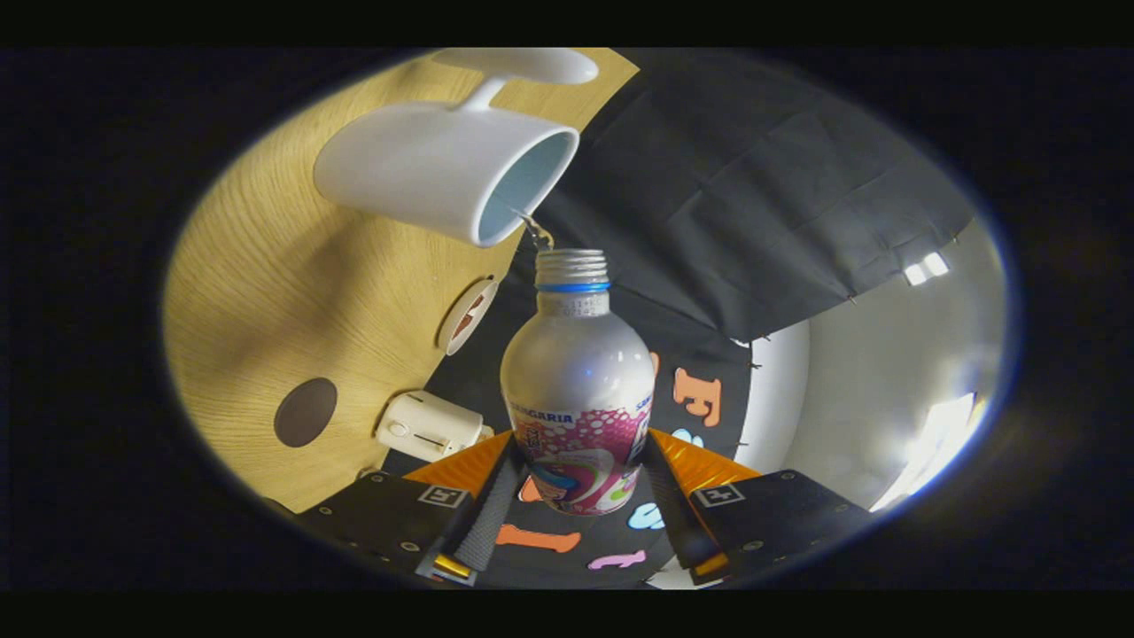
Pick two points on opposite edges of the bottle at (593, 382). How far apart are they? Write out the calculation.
True size ≈ 5.9 cm
Edge pixels: (500, 382), (654, 382)
Apparent size = 654 - 500 = 154 px
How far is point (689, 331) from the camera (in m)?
1.095
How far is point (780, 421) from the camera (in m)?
1.565
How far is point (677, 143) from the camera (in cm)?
54.6
